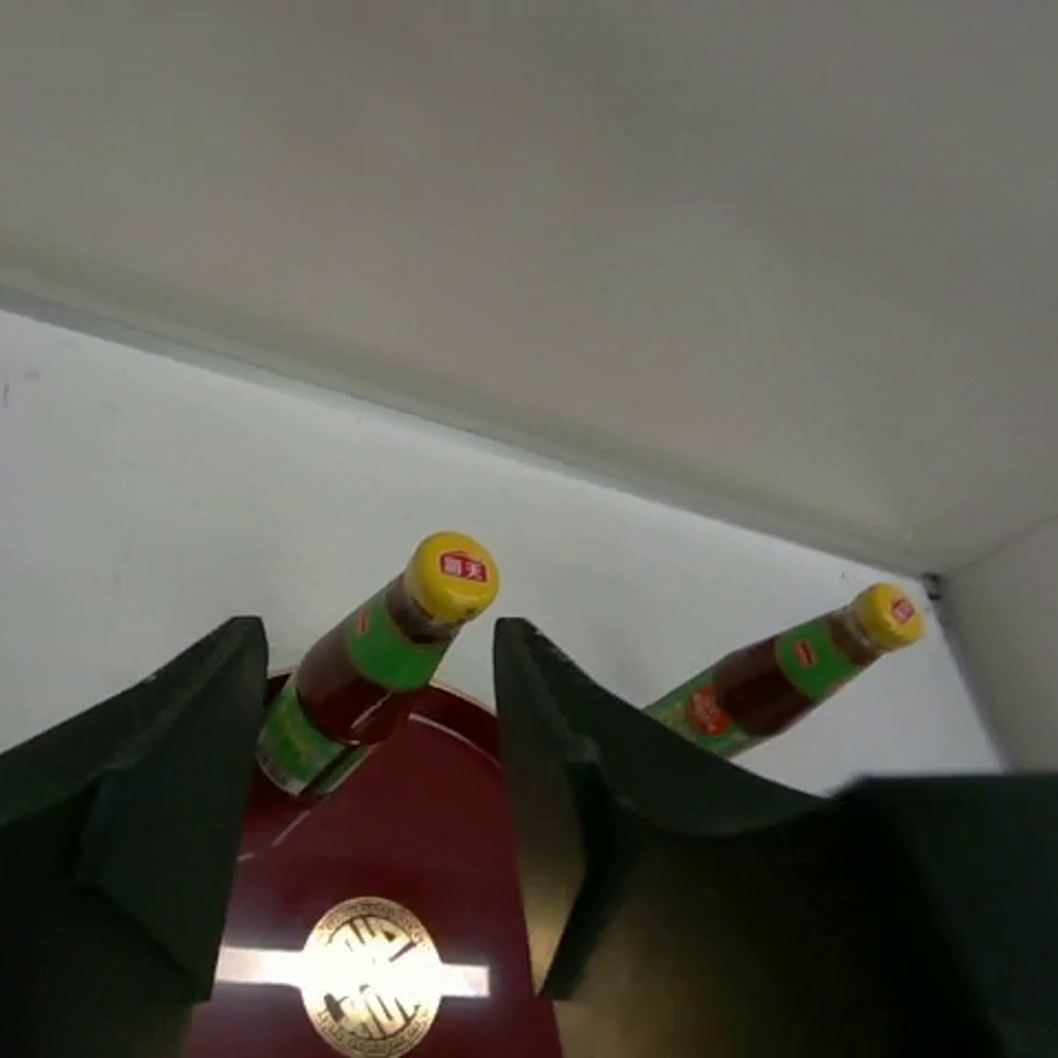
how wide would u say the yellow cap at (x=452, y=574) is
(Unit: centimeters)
Approximately 3.2 cm.
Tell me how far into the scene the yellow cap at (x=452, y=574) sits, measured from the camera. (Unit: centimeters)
Approximately 30.2 cm.
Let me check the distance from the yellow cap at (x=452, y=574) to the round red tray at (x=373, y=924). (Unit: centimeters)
Approximately 21.1 cm.
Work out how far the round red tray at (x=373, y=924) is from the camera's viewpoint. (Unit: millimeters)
Approximately 416 mm.
